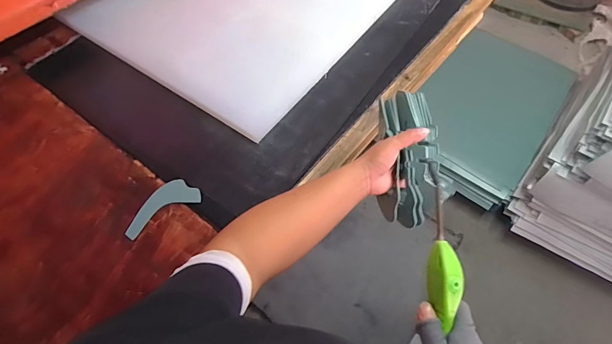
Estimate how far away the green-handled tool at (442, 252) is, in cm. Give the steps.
Edges: (437, 166), (437, 318)
Actual size across the line of sight ~ 16.8 cm
Size in the image = 318 - 166 = 152 px
Focal length ~ 380 px
Distance from the camera = focal length * actual size / size in the image = 380 * 16.8 / 152 = 42.0 cm
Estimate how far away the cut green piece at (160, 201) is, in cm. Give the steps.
Edges: (125, 232), (200, 190)
Actual size across the line of sight ~ 14.1 cm
Size in the image = sqrt((200 - 125)**2 + (232 - 190)**2) = 86 px
Distance from the camera = focal length * actual size / size in the image = 380 * 14.1 / 86 = 62.3 cm
